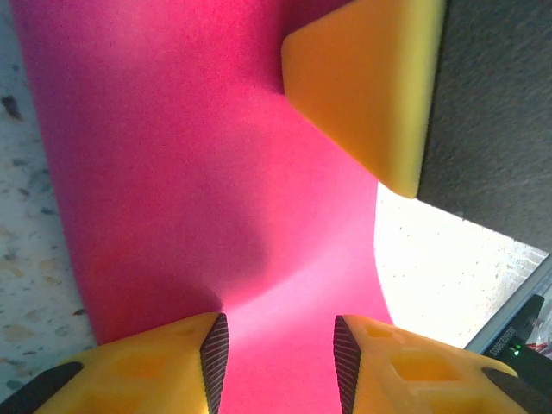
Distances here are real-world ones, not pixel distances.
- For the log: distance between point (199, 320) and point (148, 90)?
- 54 millimeters.
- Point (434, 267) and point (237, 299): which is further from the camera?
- Point (434, 267).
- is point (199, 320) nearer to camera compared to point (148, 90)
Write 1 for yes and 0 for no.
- 0
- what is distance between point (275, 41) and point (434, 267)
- 148 millimeters.
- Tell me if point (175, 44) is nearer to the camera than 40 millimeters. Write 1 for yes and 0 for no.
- 0
